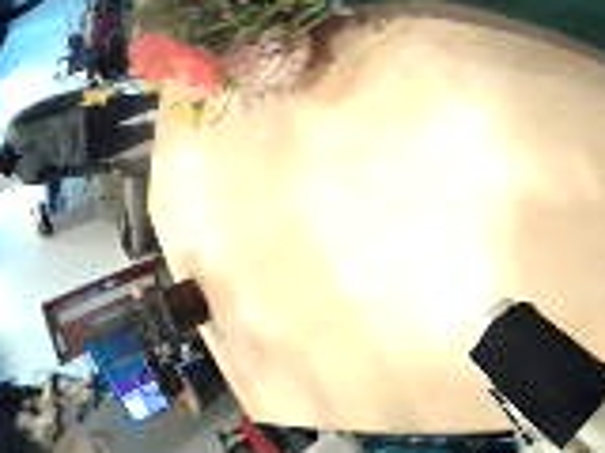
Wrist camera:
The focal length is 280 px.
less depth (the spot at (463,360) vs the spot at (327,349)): The spot at (463,360)
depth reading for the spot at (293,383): 434 millimetres
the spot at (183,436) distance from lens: 2319 millimetres
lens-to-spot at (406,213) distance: 208 millimetres
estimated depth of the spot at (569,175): 115 millimetres
